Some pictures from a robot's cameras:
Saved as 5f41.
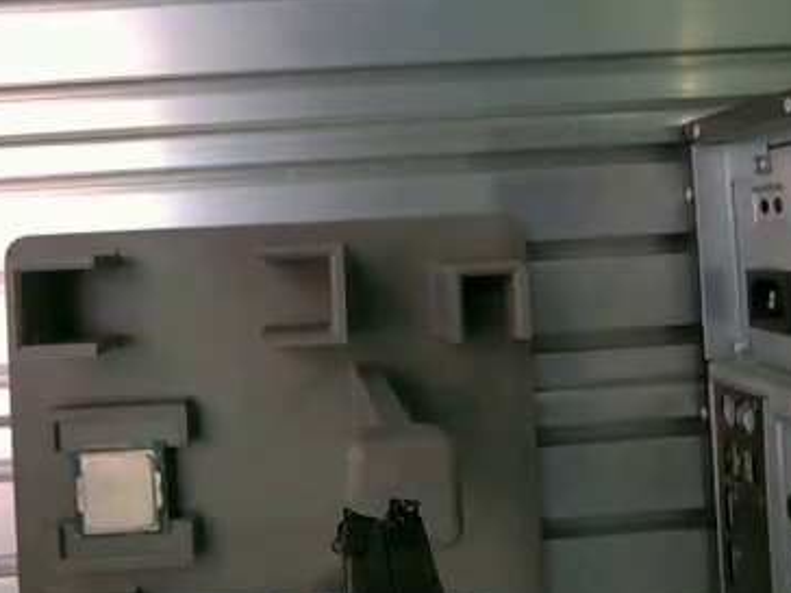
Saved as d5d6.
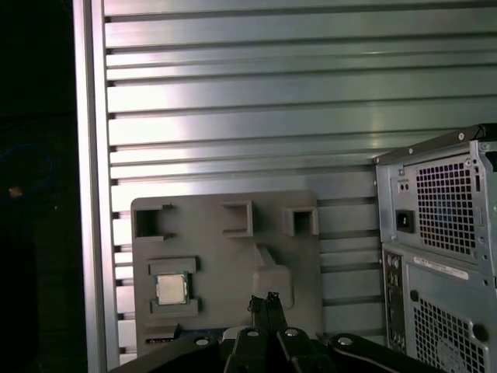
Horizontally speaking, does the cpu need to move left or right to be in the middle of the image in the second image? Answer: Right.
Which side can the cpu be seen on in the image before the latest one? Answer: Left.
